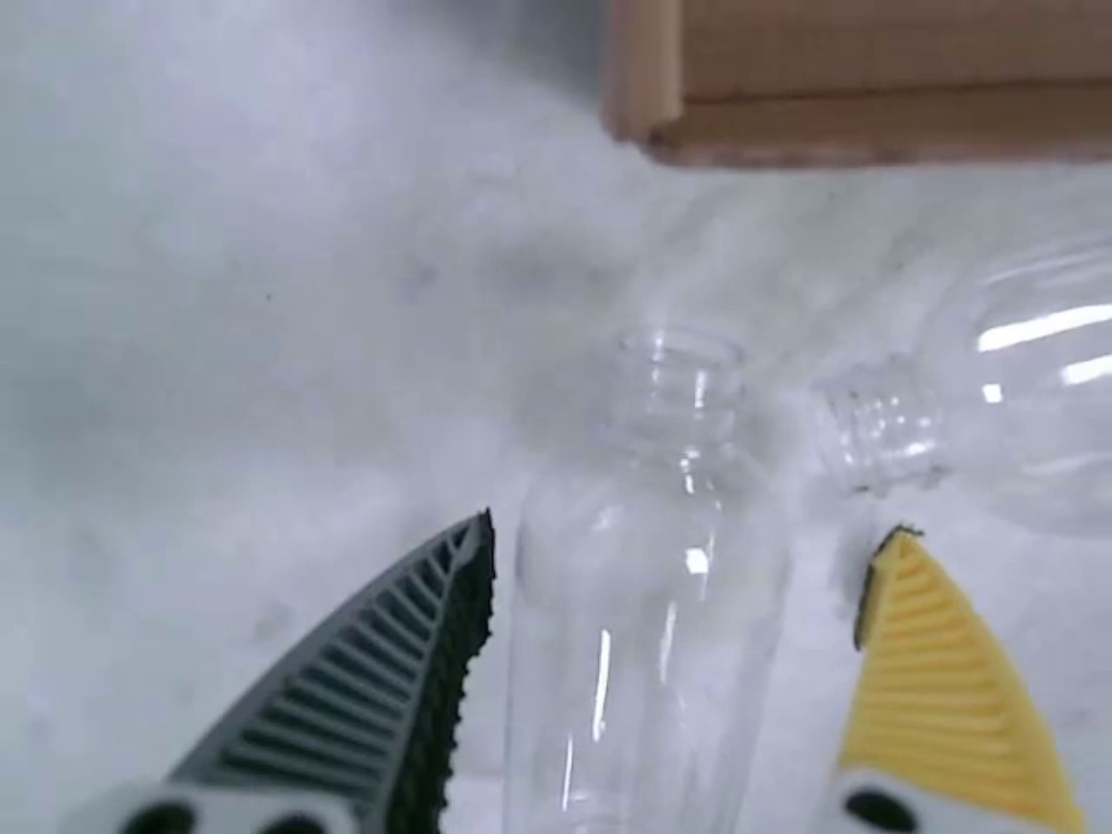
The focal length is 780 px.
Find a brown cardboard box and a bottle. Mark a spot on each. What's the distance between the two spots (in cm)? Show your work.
Brown cardboard box: pixel (716, 82), depth ~ 11.4 cm
Bottle: pixel (650, 577), depth ~ 13.8 cm
Offset across the image ~ 7.7 cm
Depth offset = 13.8 - 11.4 = 2.4 cm
Total distance = sqrt(offset across the image**2 + depth offset**2) = sqrt(7.7**2 + 2.4**2) = 8.1 cm
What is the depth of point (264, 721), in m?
0.09
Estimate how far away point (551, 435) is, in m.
0.14
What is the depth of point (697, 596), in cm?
13.9
